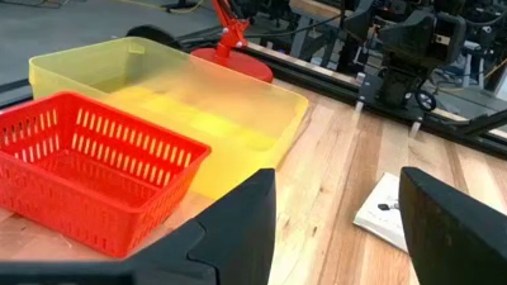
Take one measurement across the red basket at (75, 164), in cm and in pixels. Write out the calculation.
Actual size ≈ 11.3 cm
Opposite edges: (45, 226), (96, 101)
Size in pixels = sqrt((96 - 45)^2 + (226 - 101)^2) = 135 px
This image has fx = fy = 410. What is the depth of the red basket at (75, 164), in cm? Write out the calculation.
Depth = focal length * actual size / size in pixels = 410 * 11.3 / 135 = 34.3 cm
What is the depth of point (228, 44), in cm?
69.5
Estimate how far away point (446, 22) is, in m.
0.53
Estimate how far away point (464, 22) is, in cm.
53.3
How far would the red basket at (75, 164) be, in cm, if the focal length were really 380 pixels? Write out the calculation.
Depth = focal length * actual size / size in pixels = 380 * 11.3 / 135 = 31.8 cm
